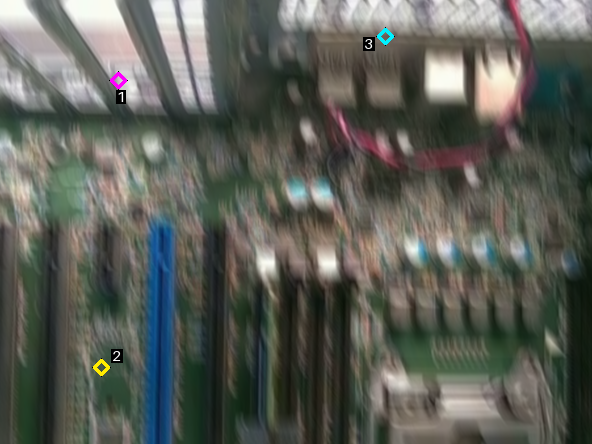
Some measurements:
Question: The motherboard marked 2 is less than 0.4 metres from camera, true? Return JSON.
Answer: {"result": true}

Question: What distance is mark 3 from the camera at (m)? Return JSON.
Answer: {"result_m": 0.179}

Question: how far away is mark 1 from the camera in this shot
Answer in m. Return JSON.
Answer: {"result_m": 0.167}

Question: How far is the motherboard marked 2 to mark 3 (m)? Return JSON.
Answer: {"result_m": 0.160}

